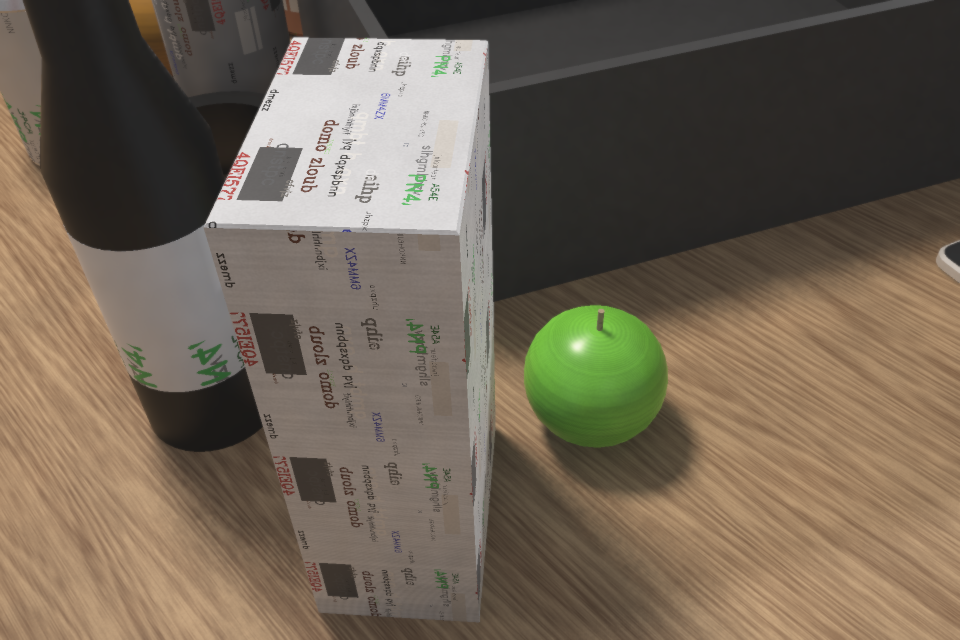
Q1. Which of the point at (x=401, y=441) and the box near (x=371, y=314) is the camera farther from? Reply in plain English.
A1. Between the point at (x=401, y=441) and the box near (x=371, y=314), the greater distance from the camera belongs to the point at (x=401, y=441).

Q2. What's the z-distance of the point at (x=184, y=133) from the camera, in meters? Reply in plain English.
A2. The camera's distance to the point at (x=184, y=133) comes out to 0.313 metres.

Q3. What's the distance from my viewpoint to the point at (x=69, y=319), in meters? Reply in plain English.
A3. Looking through the camera, the point at (x=69, y=319) is about 0.465 metres away.

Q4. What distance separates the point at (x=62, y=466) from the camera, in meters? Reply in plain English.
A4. The point at (x=62, y=466) lies at roughly 0.398 metres from the camera.

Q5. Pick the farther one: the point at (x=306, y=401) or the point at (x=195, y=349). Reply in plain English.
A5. Between the point at (x=306, y=401) and the point at (x=195, y=349), the more distant from the lens is the point at (x=195, y=349).

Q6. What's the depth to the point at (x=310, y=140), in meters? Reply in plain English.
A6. From where the picture was taken, the point at (x=310, y=140) is about 0.240 metres away.

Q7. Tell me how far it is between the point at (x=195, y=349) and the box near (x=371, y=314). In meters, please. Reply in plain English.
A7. A string stretched from the point at (x=195, y=349) to the box near (x=371, y=314) would measure 0.154 metres.

